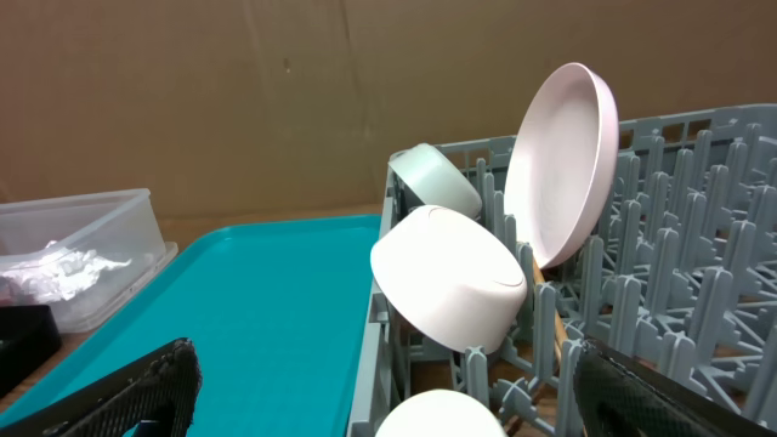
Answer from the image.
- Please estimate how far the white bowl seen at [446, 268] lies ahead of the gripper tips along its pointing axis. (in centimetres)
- Around 13.9 cm to go.
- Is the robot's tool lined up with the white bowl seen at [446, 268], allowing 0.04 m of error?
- Nope
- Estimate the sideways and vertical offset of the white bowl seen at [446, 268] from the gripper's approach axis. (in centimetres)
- Move the gripper 3.7 cm right and 6.1 cm down.
